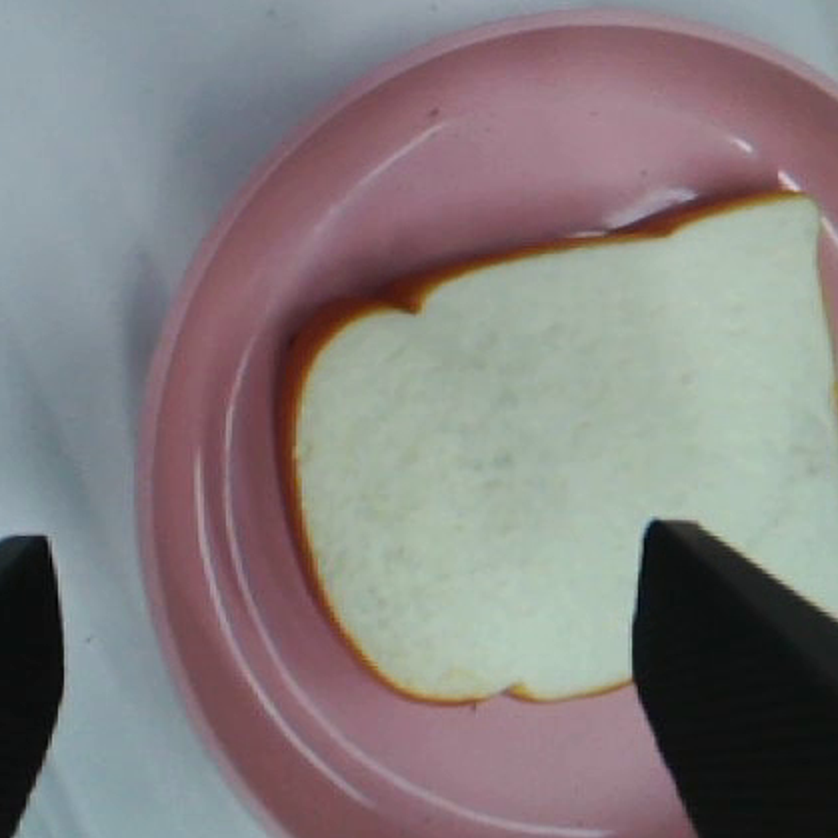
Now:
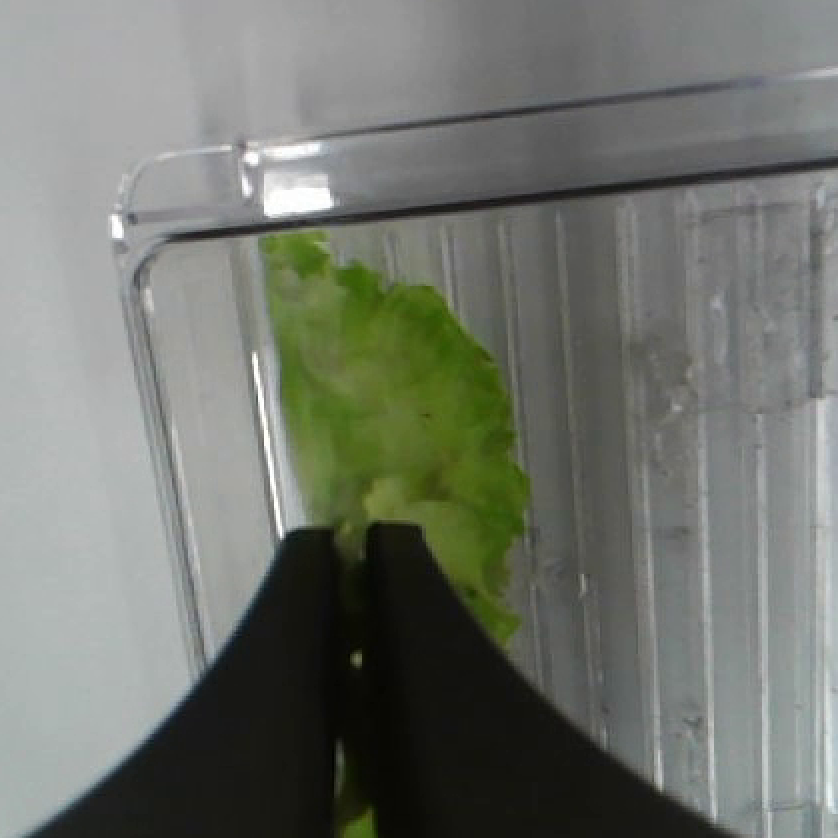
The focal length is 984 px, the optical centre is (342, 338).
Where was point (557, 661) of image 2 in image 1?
out of view
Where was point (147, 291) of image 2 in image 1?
out of view
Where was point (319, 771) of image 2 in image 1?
on the gripper
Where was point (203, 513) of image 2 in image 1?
out of view
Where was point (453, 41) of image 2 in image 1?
out of view
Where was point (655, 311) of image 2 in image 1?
out of view
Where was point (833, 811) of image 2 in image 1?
out of view
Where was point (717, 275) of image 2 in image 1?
out of view
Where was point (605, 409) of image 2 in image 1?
out of view
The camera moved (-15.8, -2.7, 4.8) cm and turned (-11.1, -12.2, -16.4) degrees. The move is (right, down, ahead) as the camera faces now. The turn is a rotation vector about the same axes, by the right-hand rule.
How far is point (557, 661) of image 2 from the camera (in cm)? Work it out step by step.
In image 1: out of view, so can't triangulate
Depth by eye ~ 21.1 cm
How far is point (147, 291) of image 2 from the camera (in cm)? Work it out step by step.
In image 1: out of view, so can't triangulate
Depth by eye ~ 19.6 cm
